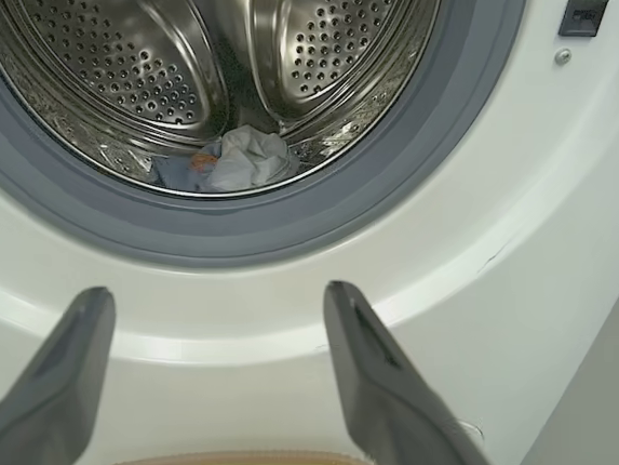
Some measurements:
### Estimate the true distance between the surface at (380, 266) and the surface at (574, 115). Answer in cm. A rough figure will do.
14 centimetres

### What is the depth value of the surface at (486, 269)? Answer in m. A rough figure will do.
0.36 metres

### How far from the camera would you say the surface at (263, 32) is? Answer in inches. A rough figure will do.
22 inches

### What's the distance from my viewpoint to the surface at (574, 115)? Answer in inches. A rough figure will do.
13 inches

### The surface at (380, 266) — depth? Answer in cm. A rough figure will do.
37 centimetres

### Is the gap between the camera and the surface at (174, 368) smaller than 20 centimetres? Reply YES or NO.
NO

